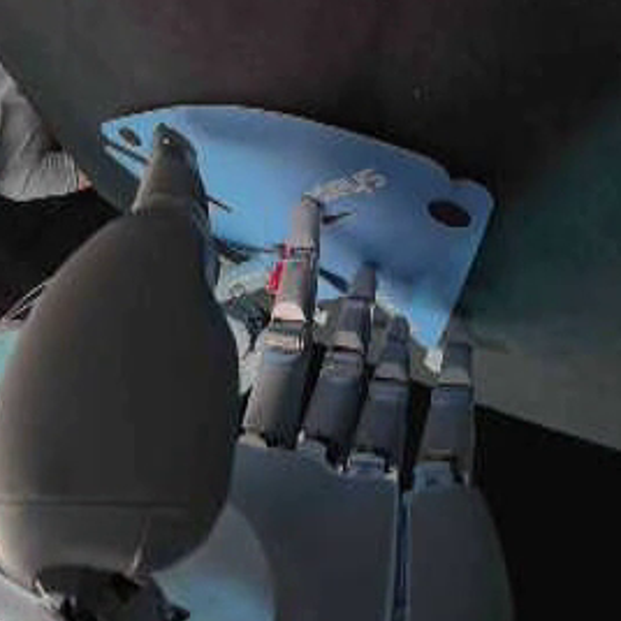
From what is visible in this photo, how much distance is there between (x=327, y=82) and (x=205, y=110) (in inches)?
2.46

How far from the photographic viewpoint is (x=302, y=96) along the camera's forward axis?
0.091 meters

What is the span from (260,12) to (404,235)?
9.1cm

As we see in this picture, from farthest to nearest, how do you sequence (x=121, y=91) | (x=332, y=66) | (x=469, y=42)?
1. (x=121, y=91)
2. (x=332, y=66)
3. (x=469, y=42)

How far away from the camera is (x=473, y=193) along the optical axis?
93 millimetres

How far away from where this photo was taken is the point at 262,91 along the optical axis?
0.096 meters

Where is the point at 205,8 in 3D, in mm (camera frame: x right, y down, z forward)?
(-28, -71, 71)

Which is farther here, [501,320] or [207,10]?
[501,320]

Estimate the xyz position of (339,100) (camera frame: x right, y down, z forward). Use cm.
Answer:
(1.1, -5.0, 8.7)

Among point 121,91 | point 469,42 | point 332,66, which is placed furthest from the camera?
point 121,91

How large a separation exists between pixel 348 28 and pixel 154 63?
0.285ft

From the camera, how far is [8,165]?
549 mm

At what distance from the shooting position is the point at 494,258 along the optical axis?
0.388 feet

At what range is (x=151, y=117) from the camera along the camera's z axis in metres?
0.139

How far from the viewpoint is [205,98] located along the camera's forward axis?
0.111 metres

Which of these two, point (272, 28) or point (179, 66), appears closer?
point (272, 28)

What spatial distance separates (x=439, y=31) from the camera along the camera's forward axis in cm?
5.6

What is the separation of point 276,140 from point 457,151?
0.070m

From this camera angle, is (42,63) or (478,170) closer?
(478,170)

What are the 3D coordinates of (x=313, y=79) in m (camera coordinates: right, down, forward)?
(0.003, -0.054, 0.084)

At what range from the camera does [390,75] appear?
0.072m

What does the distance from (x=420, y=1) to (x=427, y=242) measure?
8.7 centimetres

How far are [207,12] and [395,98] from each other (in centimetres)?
5.9
